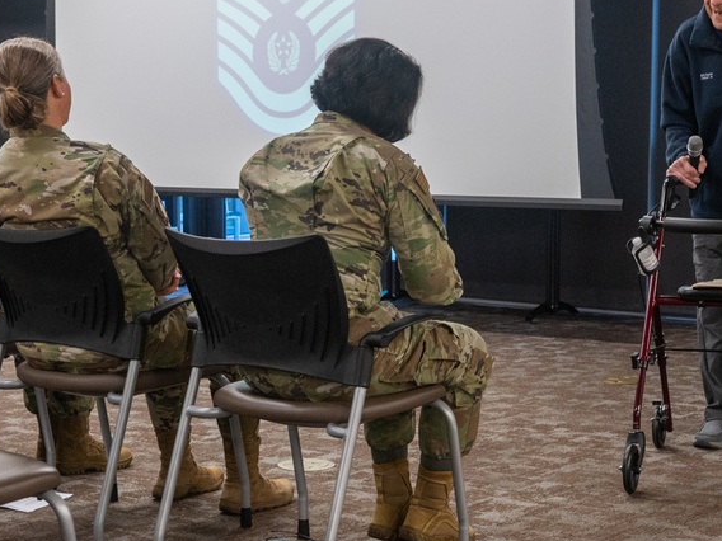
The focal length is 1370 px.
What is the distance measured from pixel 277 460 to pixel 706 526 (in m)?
1.36

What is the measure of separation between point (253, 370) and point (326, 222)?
37cm

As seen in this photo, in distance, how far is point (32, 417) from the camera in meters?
4.90

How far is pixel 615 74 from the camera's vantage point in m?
7.87

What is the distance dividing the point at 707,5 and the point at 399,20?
278cm

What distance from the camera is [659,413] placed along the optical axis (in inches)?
174

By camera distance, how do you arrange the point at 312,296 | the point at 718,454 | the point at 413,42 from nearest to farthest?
the point at 312,296, the point at 718,454, the point at 413,42

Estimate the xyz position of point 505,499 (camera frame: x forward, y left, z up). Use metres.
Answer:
(3.86, -0.40, -0.64)

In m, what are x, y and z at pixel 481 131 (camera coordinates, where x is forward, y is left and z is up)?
(6.86, -0.60, 0.69)

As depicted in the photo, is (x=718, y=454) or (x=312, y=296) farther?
(x=718, y=454)

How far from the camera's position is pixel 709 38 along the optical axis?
4475 millimetres

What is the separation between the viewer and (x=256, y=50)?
295 inches

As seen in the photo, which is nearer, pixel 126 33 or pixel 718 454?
pixel 718 454

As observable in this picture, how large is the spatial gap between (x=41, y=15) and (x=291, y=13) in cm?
333

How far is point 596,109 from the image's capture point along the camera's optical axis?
6.49 metres

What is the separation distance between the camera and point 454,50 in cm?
691

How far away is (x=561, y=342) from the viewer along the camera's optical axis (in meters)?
6.91

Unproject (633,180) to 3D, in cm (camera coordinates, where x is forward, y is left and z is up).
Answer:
(789, -155, 51)

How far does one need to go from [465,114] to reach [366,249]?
3.87m

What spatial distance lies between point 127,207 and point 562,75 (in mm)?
3580

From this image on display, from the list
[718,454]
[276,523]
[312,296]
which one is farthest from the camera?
[718,454]

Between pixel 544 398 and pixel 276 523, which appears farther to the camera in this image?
pixel 544 398

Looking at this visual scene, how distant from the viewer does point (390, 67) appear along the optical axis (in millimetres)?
3158
